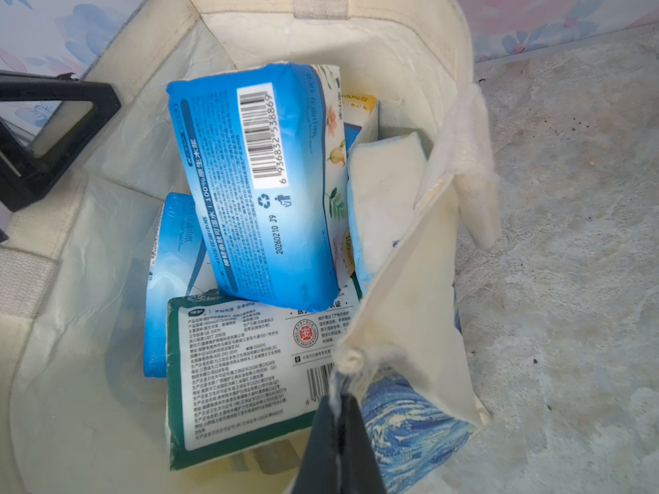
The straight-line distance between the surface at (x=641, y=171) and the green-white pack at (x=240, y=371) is 43.8 cm.
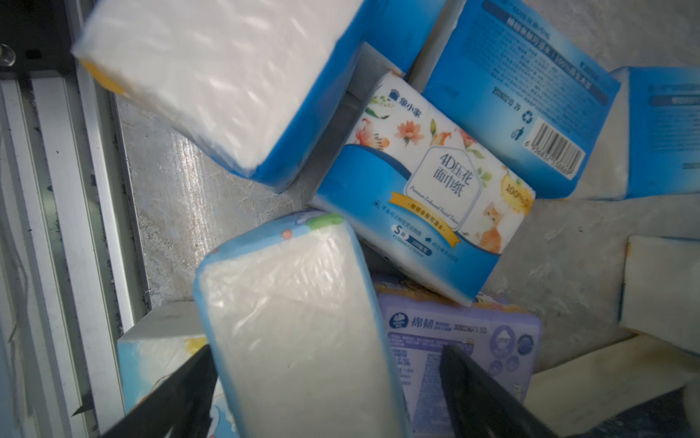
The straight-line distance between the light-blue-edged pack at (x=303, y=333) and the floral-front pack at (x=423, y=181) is 11.4 cm.
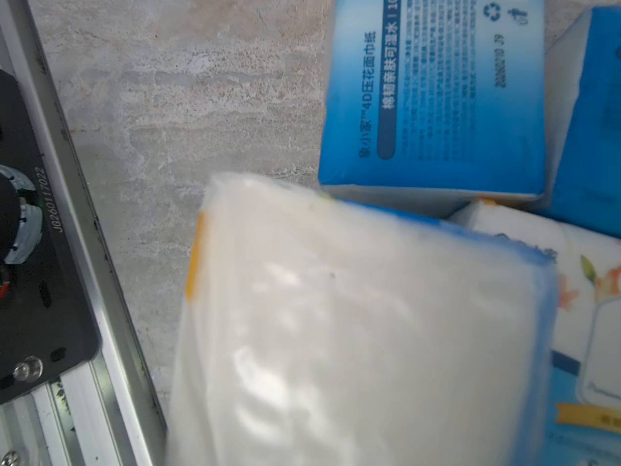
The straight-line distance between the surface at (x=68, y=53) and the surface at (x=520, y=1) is 28.6 cm.
